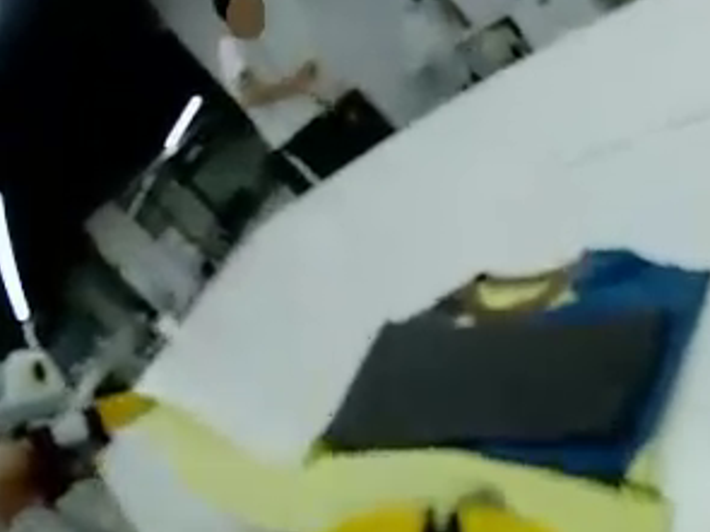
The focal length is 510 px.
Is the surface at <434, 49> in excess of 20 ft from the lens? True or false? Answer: False
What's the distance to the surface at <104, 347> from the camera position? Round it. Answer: 17 ft
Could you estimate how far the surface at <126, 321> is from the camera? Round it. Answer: 19 ft
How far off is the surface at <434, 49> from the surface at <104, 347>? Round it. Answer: 15 ft
